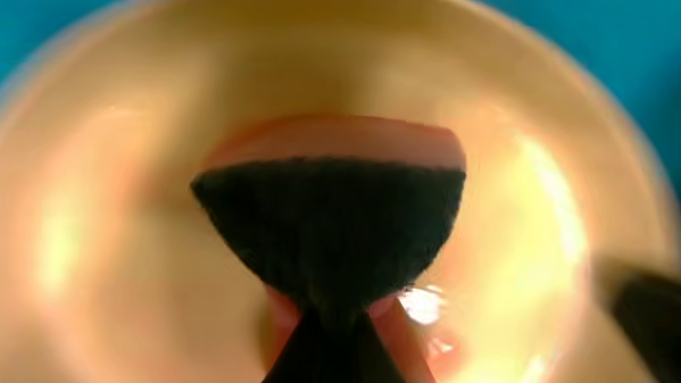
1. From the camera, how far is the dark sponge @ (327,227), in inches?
3.2 inches or so.
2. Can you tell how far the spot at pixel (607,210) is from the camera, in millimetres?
It's about 106 millimetres away.
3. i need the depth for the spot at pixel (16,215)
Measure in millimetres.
About 103 millimetres from the camera.
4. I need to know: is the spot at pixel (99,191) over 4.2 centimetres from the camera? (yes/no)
Yes.
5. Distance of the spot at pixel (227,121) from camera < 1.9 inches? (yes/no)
No.
